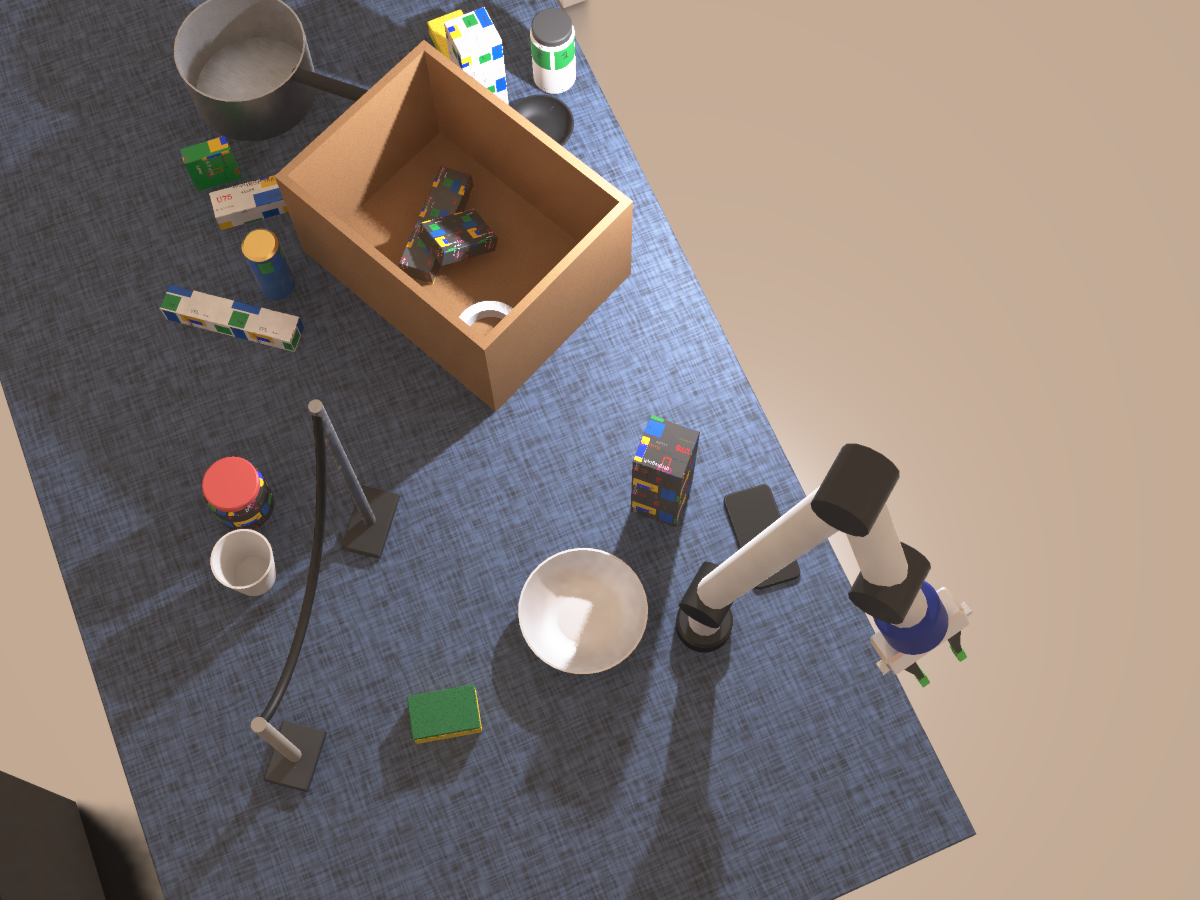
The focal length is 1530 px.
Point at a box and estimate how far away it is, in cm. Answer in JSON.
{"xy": [663, 470], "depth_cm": 199.0}
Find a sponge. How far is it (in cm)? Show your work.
Pixel: (444, 714)
Opposite edges: (410, 720), (478, 708)
Apparent size = √((478 - 410)² + (720 - 708)²) = 69 px
Physical size ≈ 9.2 cm
Depth = focal length · physical size / apparent size = 1530 · 9.2 / 69 = 204.0 cm
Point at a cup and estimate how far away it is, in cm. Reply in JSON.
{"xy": [244, 562], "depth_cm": 216.3}
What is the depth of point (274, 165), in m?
2.392
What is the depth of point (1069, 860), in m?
2.921
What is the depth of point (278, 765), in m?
2.052
